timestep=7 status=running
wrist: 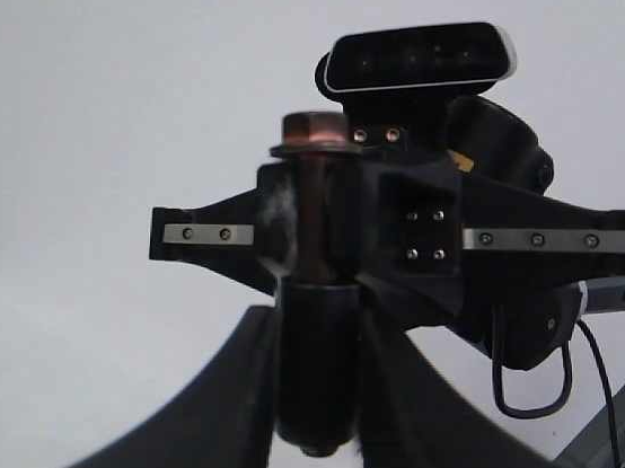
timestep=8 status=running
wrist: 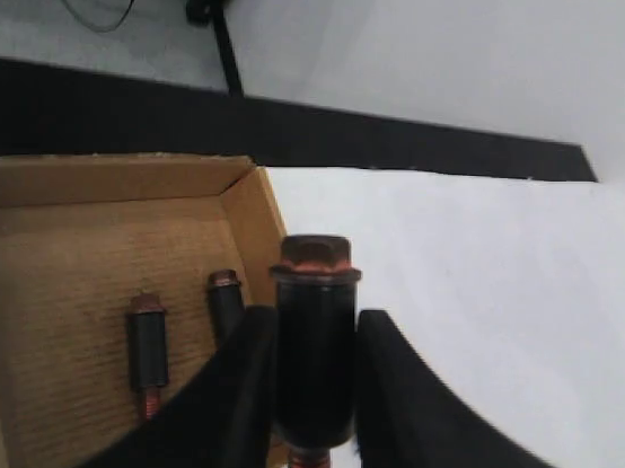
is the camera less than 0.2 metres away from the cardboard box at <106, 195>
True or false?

false

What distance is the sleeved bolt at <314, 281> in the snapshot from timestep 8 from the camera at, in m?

0.109 metres

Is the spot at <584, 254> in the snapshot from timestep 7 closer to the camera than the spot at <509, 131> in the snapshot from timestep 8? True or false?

true

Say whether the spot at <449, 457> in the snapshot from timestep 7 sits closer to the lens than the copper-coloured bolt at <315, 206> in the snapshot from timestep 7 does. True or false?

true

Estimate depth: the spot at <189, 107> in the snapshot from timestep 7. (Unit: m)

0.715 metres

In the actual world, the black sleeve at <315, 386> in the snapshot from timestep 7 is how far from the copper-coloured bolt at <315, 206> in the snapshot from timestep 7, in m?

0.036 metres

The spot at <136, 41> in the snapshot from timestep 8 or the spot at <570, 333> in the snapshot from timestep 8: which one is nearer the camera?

the spot at <570, 333> in the snapshot from timestep 8

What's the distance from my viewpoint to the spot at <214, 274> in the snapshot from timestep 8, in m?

0.305 metres

